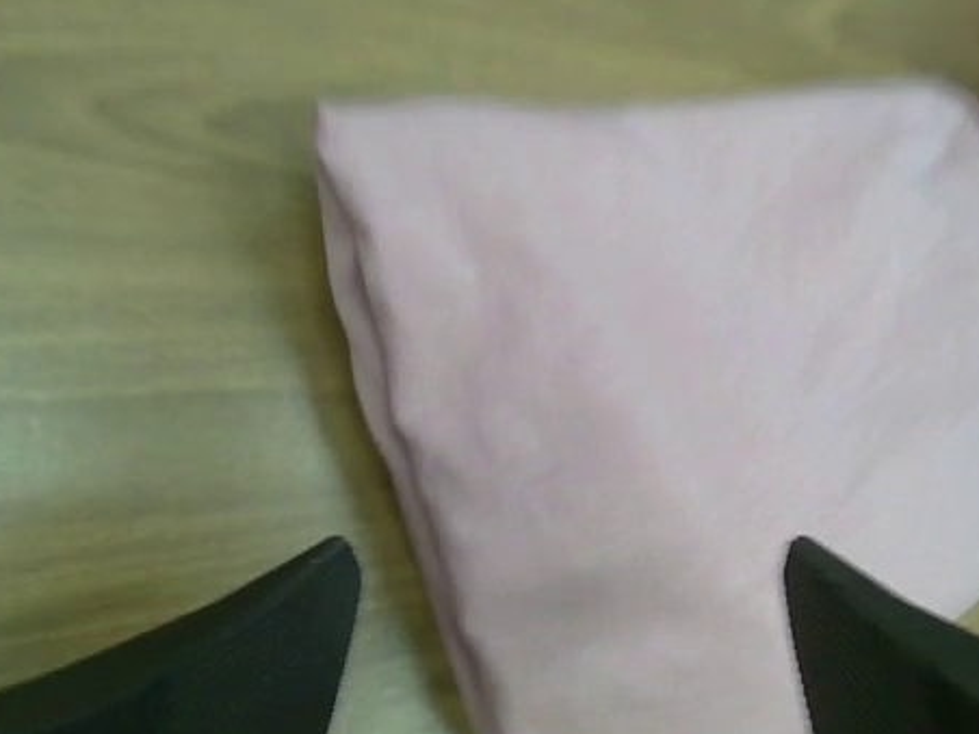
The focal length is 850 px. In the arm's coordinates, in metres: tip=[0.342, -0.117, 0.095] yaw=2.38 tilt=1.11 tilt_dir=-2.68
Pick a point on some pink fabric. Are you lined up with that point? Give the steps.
Pink fabric: at (666, 343)
Going straight down, the gripper lands at: (421, 558)
Offset right in the image: about 0.068 m
Offset up in the image: about 0.061 m
Image right, in the arm's axes = (cos(yaw), sin(yaw)) = (cos(2.38), sin(2.38)) = (-0.724, 0.690)
Image up, in the arm's axes = (-sin(yaw), cos(yaw)) = (-0.690, -0.724)
Move = offset right * image right + offset up * image up = 0.068 * (-0.724, 0.690) + 0.061 * (-0.690, -0.724) = (-0.091, 0.003) m
Goal = tip + move = (0.342, -0.117) + (-0.091, 0.003) = (0.251, -0.114) m
Distance to move = sqrt((-0.091)^2 + 0.003^2) = 0.091 m
Lined up (within 0.02 m)? 0.091 >= 0.02, so no
